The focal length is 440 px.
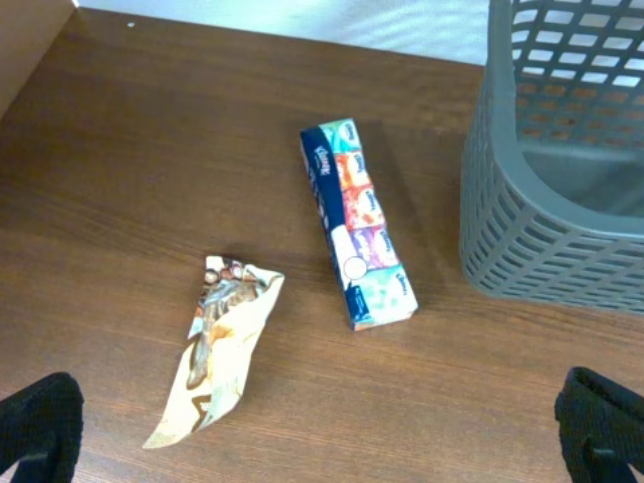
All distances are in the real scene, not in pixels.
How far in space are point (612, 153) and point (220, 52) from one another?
0.605 m

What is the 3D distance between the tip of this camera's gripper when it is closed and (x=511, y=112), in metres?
0.268

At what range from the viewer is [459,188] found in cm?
59.2

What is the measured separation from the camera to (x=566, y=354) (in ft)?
1.623

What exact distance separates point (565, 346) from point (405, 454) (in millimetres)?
226

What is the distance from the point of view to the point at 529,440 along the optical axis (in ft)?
1.504

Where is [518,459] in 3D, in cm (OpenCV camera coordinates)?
(21.0, 23.3, 45.1)

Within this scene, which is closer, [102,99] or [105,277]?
[105,277]

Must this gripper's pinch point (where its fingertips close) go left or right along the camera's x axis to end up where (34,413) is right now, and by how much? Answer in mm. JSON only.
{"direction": "left", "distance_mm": 50}

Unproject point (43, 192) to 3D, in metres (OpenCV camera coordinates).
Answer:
(-0.380, -0.067, 0.609)

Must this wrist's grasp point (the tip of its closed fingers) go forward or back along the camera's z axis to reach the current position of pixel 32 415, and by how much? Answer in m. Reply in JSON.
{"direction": "back", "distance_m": 0.024}

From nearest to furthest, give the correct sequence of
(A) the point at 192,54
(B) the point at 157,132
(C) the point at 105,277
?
(C) the point at 105,277 → (B) the point at 157,132 → (A) the point at 192,54

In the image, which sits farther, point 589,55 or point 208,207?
point 208,207

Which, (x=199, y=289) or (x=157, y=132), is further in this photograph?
(x=157, y=132)

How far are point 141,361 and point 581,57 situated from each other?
60.3 cm

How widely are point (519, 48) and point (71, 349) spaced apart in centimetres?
60.9

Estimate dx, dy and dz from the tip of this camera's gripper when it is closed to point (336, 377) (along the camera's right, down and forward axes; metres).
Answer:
(0.013, 0.121, 0.399)

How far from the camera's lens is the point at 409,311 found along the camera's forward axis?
0.473 m

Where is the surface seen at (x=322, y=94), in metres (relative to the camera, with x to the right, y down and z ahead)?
(0.002, -0.225, 0.669)

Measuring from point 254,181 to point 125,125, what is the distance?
0.725 feet

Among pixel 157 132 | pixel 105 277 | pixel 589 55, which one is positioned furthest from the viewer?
pixel 157 132

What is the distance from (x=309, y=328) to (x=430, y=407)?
16.3 cm

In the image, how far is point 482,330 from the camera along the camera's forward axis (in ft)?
1.673

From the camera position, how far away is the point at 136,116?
0.660 metres

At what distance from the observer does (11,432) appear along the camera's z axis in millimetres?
67

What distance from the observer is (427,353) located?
501mm

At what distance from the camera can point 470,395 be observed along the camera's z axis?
0.480m
